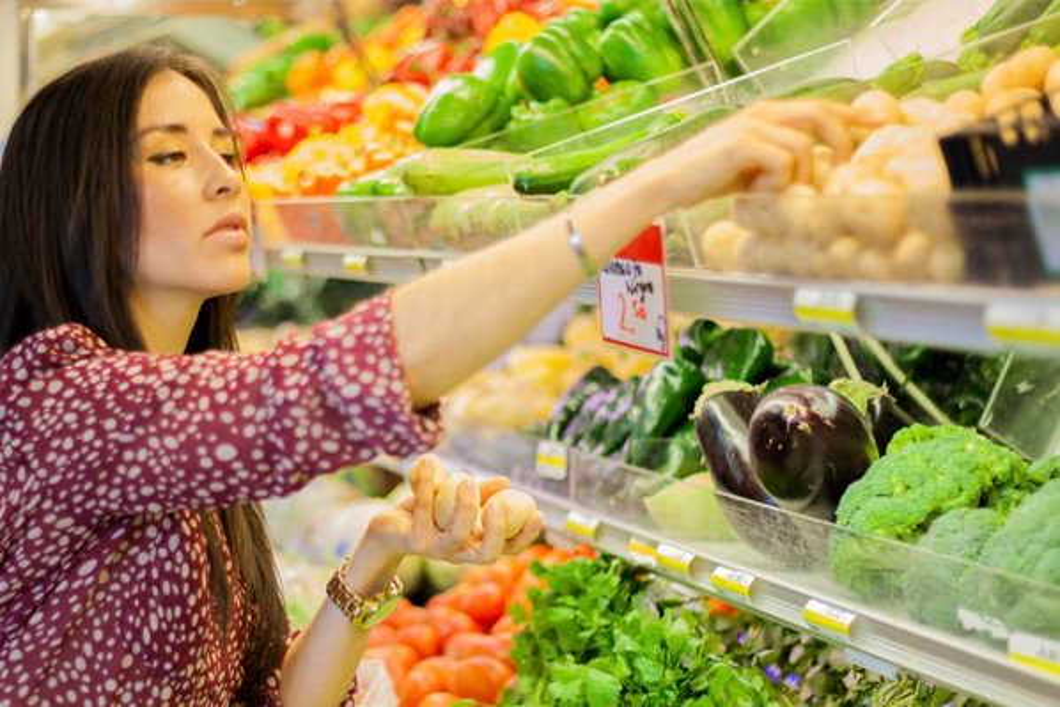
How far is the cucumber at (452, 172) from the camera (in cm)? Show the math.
Endpoints: (399, 164), (520, 156)
True size: about 21.9 cm
Apparent size = sqrt((520 - 399)^2 + (164 - 156)^2) = 121 px
Focal length: about 1270 px
Distance from the camera = focal length * true size / apparent size = 1270 * 21.9 / 121 = 229.9 cm
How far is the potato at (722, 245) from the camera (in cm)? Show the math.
Endpoints: (725, 219), (725, 271)
True size: about 5.3 cm
Apparent size = 271 - 219 = 52 px
Distance from the camera = focal length * true size / apparent size = 1270 * 5.3 / 52 = 129.4 cm
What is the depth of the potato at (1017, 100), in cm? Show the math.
Endpoints: (985, 110), (1042, 94)
True size: about 5.9 cm
Apparent size = sqrt((1042 - 985)^2 + (110 - 94)^2) = 59 px
Distance from the camera = focal length * true size / apparent size = 1270 * 5.9 / 59 = 127.0 cm
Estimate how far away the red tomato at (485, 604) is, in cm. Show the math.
Endpoints: (467, 588), (502, 615)
True size: about 9.6 cm
Apparent size = sqrt((502 - 467)^2 + (615 - 588)^2) = 44 px
Distance from the camera = focal length * true size / apparent size = 1270 * 9.6 / 44 = 277.1 cm
